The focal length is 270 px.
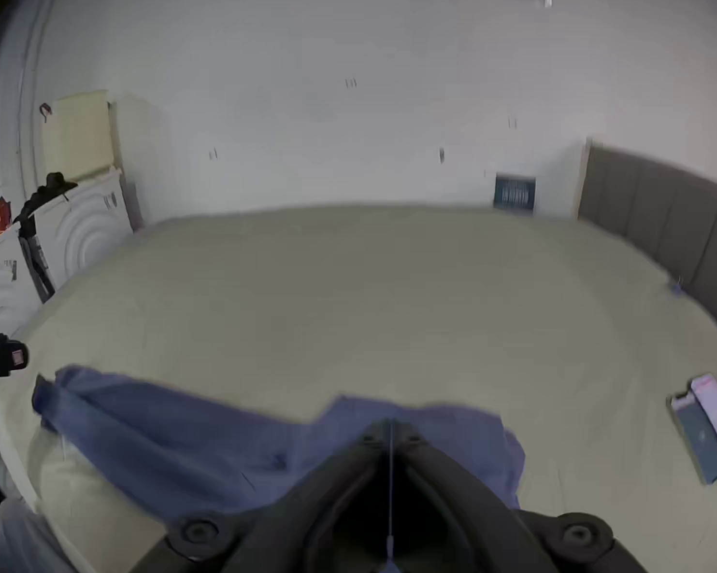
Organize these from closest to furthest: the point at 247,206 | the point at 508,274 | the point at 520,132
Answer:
the point at 508,274 < the point at 520,132 < the point at 247,206

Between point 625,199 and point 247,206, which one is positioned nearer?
point 625,199

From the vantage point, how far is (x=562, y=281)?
1.630 ft

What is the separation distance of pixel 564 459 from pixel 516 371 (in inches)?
5.54

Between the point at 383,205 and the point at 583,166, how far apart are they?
0.870m

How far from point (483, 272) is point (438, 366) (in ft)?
0.987

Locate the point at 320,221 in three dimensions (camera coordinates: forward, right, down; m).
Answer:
(0.908, -0.132, -0.219)

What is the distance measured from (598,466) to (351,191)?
3.549ft

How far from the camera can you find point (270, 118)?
3.085 feet

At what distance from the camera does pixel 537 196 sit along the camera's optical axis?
93.9 centimetres

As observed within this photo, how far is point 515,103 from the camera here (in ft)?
2.592

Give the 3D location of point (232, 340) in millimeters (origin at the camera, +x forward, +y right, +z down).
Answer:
(436, -218, 88)

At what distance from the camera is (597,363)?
29.6 cm

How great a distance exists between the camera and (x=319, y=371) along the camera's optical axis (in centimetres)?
35.9

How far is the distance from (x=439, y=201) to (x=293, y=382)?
0.911 m

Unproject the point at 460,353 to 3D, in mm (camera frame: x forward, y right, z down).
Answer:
(365, 145, 96)

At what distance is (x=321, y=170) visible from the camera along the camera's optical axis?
40.14 inches

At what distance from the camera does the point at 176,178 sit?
109.0cm

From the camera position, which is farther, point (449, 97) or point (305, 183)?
point (305, 183)

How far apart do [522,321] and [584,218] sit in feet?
2.450

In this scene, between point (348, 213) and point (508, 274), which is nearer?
point (508, 274)

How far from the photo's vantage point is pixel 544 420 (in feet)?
0.798

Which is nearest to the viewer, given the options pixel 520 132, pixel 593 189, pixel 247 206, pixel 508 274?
pixel 508 274
